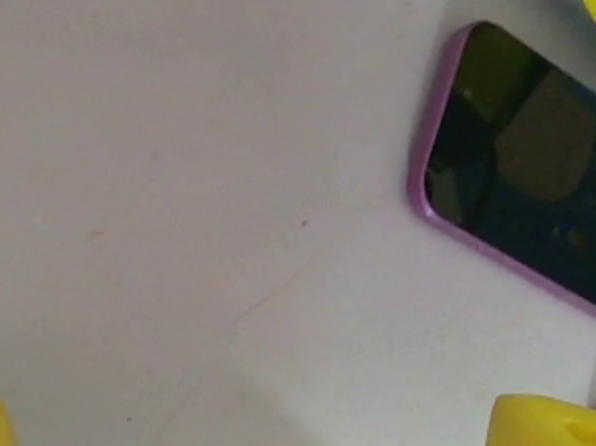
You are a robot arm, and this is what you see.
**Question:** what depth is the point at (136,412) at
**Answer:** 20.4 cm

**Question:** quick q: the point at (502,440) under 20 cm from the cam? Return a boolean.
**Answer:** true

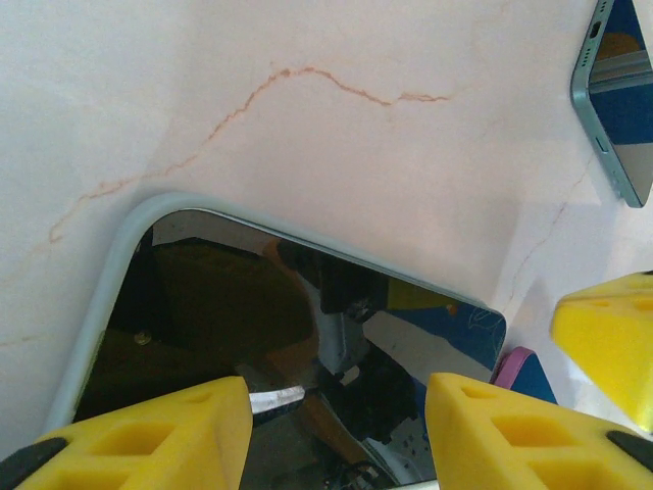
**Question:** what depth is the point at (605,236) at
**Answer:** 27.6 cm

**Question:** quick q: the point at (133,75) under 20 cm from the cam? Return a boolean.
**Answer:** true

